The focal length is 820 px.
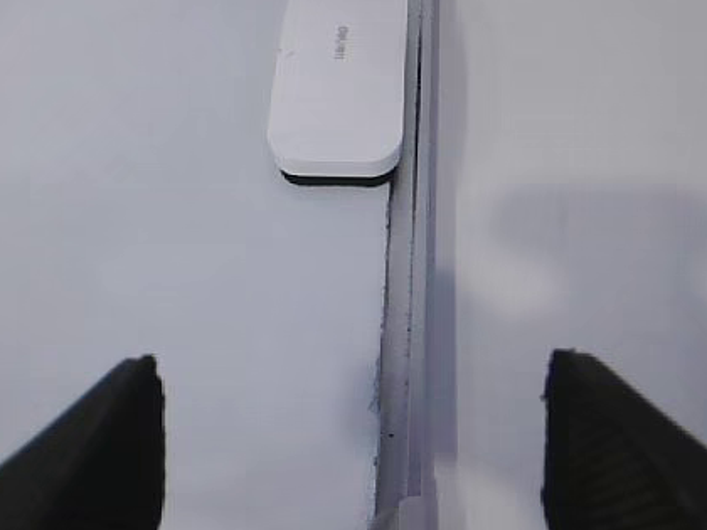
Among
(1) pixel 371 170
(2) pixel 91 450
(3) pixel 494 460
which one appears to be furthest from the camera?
(1) pixel 371 170

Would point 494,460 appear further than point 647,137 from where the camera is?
No

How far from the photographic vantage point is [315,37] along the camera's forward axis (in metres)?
0.400

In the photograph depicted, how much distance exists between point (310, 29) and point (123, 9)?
0.122 m

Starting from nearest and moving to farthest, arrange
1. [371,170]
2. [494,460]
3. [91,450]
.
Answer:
[91,450] → [494,460] → [371,170]

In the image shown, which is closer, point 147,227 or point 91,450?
point 91,450

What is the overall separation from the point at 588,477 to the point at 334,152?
0.271 metres

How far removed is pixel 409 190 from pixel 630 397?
28.1 centimetres

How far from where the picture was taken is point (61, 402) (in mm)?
328

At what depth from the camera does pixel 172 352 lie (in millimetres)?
338

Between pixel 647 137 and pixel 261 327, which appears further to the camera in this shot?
pixel 647 137

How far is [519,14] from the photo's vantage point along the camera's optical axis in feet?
1.483

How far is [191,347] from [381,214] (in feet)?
0.335

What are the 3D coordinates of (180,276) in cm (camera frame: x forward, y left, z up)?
(35.9, 7.5, -0.5)

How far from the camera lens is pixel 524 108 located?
414 mm

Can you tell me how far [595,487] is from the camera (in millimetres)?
100

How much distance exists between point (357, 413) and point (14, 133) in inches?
8.93

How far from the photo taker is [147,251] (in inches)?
14.44

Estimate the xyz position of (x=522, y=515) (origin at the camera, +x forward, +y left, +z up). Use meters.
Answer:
(0.308, -0.062, -0.092)

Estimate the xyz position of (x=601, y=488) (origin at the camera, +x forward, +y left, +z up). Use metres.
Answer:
(0.098, -0.029, -0.026)

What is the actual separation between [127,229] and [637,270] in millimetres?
227

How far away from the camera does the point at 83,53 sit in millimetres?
439

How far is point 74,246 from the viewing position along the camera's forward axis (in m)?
0.370
